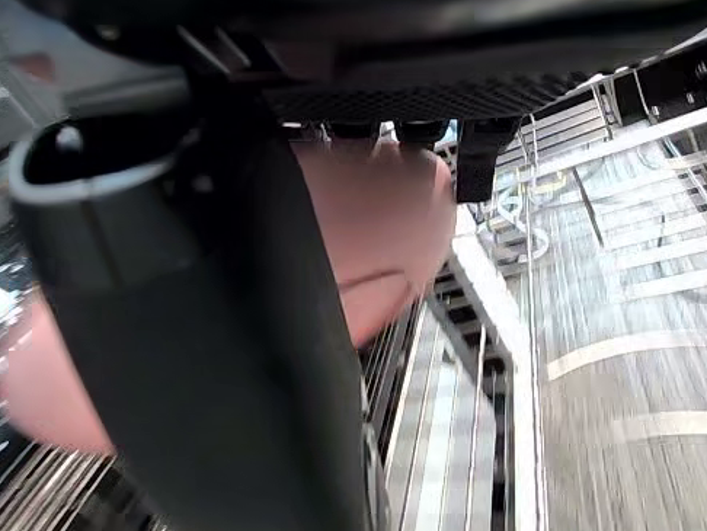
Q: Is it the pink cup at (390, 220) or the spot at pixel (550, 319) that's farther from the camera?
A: The spot at pixel (550, 319).
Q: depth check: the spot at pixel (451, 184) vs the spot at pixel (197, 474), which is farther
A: The spot at pixel (451, 184).
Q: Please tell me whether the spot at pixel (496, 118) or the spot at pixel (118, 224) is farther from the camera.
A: The spot at pixel (496, 118).
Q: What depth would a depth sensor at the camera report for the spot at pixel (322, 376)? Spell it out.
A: Six centimetres.
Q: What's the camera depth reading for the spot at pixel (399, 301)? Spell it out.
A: Eleven centimetres.
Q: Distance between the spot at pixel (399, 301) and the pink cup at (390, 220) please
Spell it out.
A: Two centimetres.
